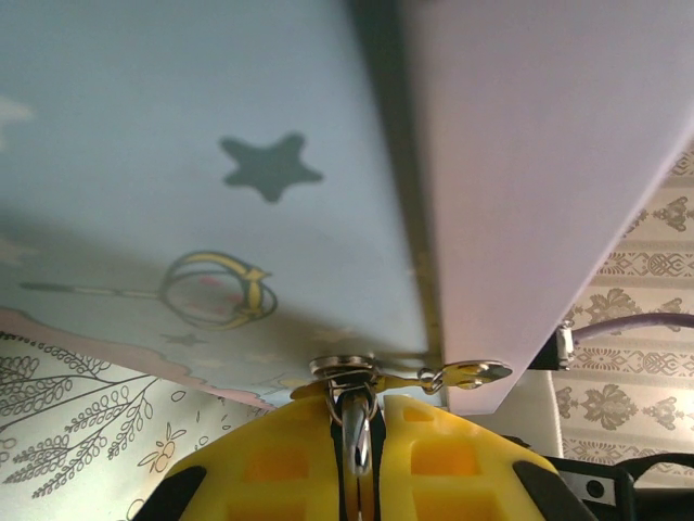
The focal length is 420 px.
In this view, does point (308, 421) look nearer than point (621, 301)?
Yes

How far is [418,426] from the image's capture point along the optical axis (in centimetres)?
7.6

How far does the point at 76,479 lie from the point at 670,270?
70.8 centimetres

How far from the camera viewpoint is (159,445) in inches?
4.75

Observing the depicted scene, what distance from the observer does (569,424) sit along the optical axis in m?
0.628

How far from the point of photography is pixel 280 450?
0.234 ft

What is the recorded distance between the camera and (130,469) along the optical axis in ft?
0.362

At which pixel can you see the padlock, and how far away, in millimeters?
(355, 423), 69 millimeters

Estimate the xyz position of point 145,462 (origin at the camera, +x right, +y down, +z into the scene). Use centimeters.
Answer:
(-5.7, 5.6, 11.6)

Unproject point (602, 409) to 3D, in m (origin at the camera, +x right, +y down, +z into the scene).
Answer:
(0.370, 0.218, 0.615)

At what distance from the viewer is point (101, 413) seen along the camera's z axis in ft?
0.330

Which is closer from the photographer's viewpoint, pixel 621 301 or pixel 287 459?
pixel 287 459

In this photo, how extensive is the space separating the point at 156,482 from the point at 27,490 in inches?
1.60

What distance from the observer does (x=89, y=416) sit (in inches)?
3.84

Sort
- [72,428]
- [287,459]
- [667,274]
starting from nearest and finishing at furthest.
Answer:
[287,459]
[72,428]
[667,274]

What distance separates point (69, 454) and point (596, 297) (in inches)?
26.23

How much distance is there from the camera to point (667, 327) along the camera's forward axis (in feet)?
1.936
